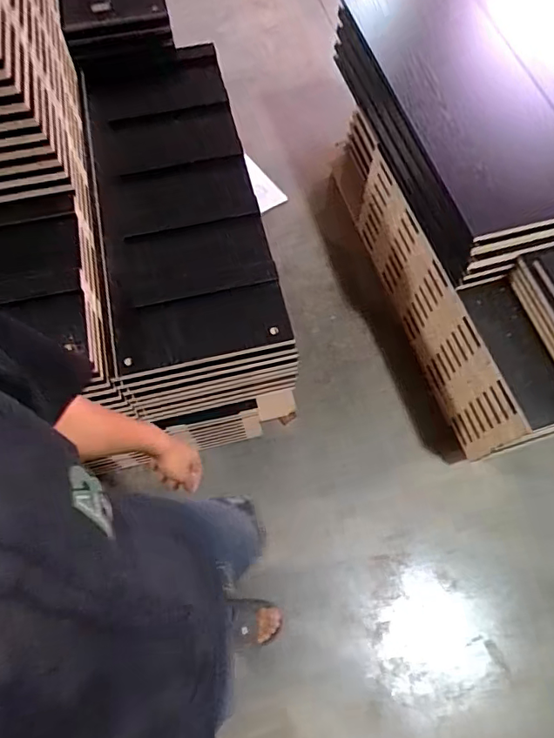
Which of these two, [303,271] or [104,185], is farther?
[303,271]

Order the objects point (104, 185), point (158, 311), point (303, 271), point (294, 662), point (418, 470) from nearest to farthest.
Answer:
1. point (158, 311)
2. point (104, 185)
3. point (294, 662)
4. point (418, 470)
5. point (303, 271)

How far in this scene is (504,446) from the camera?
124.8cm

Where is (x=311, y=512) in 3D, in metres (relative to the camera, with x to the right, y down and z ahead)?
(0.097, 0.406, 1.463)

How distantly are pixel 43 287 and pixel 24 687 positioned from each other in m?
0.782

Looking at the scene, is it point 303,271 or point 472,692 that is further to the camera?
point 303,271

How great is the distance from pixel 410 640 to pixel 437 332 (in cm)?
80.5

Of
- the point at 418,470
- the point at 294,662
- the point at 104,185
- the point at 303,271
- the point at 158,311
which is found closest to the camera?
the point at 158,311

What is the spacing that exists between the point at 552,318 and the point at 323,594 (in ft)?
2.937

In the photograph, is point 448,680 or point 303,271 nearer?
point 448,680

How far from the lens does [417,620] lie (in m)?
1.353

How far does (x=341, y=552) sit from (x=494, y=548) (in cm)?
40.2

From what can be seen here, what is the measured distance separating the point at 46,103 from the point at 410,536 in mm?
1305

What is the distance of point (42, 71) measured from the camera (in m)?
0.901

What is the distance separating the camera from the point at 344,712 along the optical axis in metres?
1.278

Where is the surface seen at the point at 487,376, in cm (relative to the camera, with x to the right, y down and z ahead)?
(49.1, 1.7, 120.5)

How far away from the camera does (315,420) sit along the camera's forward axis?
1564mm

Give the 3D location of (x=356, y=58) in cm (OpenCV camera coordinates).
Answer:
(23.4, -91.0, 151.5)

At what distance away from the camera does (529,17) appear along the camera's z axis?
167.7 centimetres

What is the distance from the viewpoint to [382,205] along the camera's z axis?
149.3 cm

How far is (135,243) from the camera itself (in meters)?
1.063

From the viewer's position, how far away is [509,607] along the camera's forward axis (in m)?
1.330

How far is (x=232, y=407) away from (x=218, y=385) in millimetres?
120
